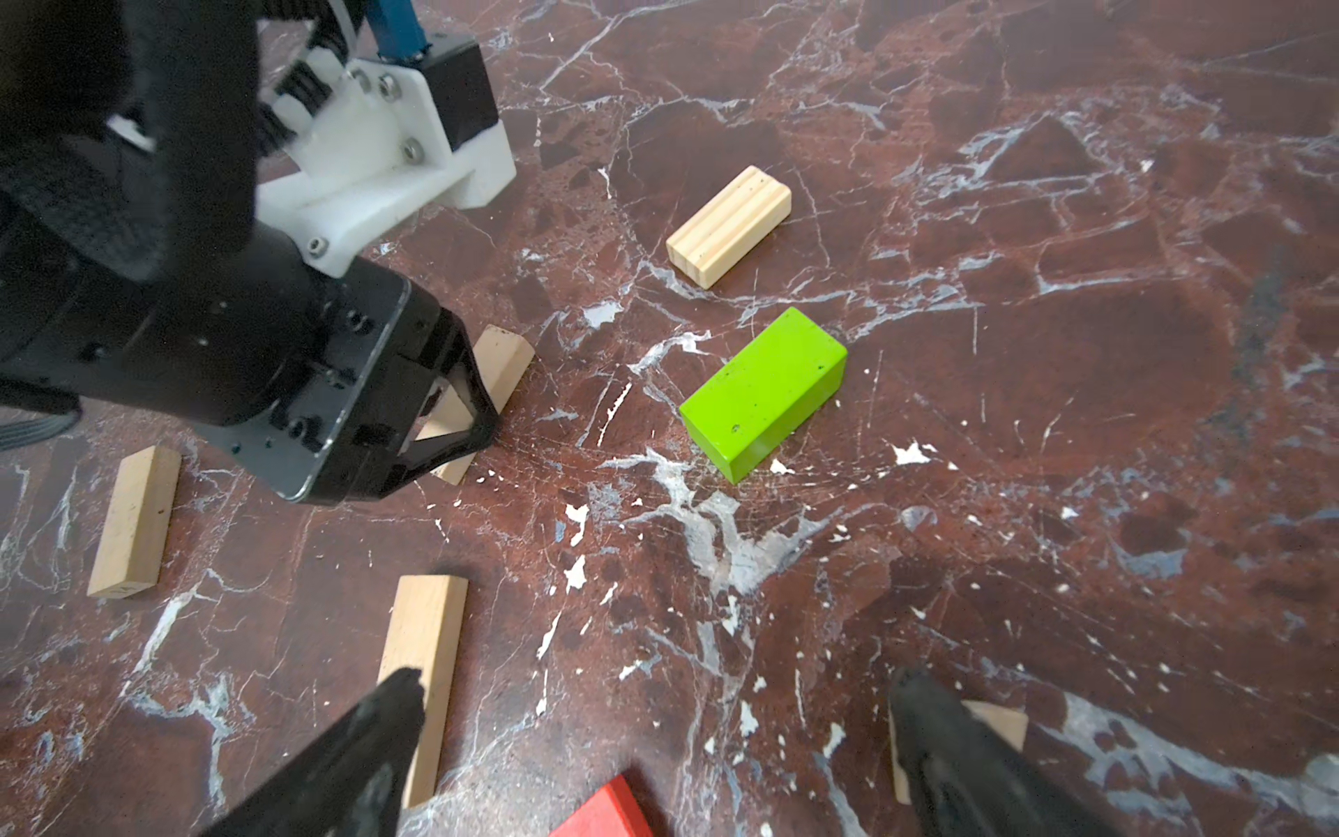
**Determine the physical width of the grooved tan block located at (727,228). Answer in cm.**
3.2

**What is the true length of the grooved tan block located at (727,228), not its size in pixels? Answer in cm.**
6.4

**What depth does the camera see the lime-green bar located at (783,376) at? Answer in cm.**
18.0

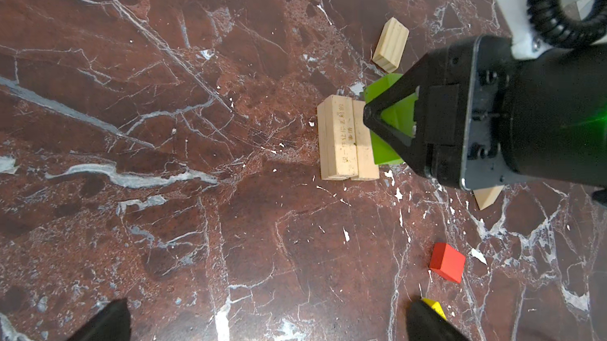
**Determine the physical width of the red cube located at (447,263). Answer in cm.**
3.6

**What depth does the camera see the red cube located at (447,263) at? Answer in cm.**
29.9

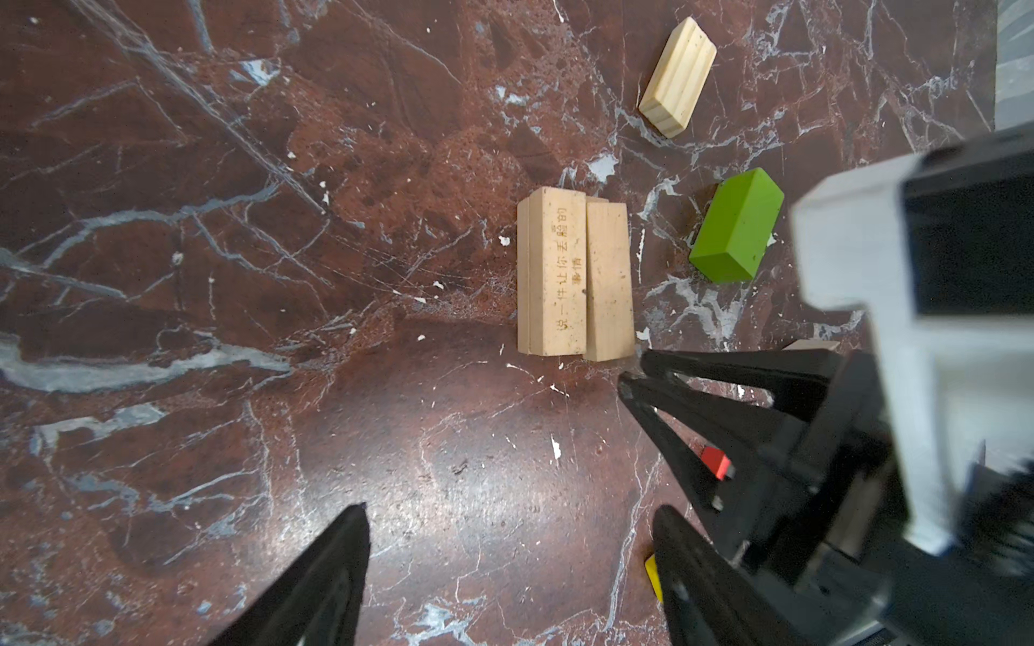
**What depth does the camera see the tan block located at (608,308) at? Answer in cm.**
18.6

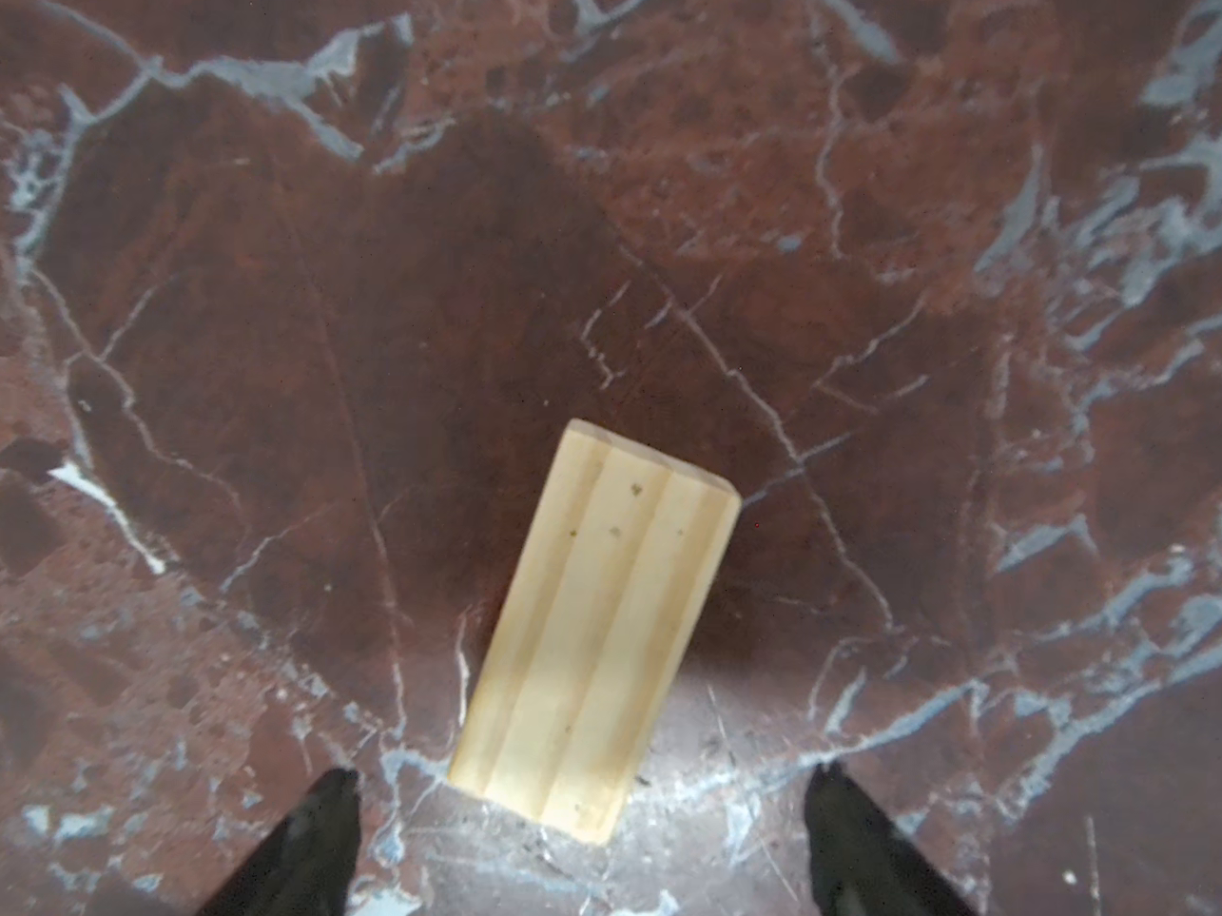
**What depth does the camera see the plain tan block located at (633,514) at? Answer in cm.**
10.0

